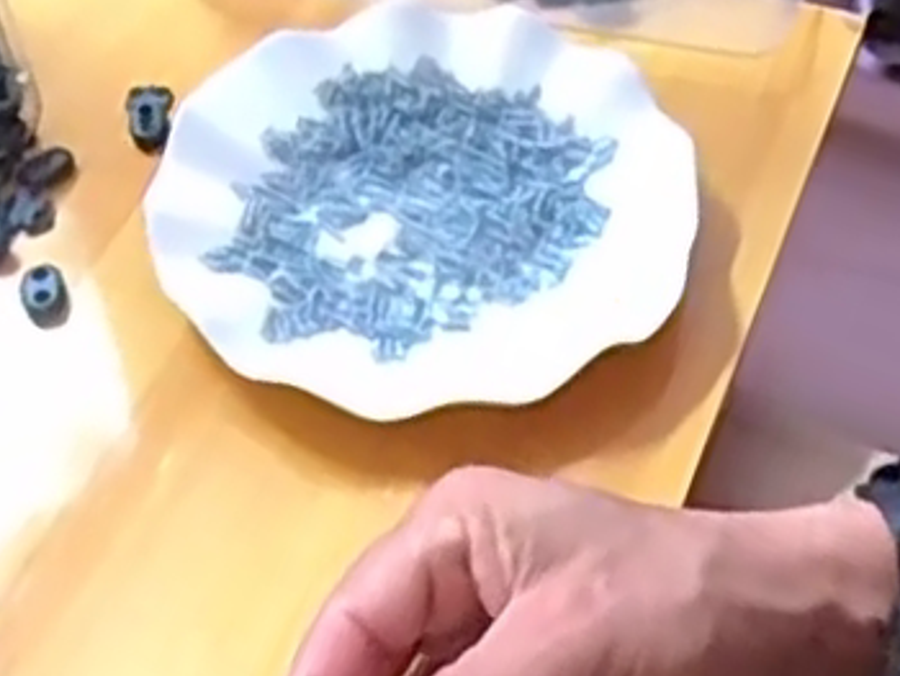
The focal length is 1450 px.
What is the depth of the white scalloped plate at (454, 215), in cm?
50.7
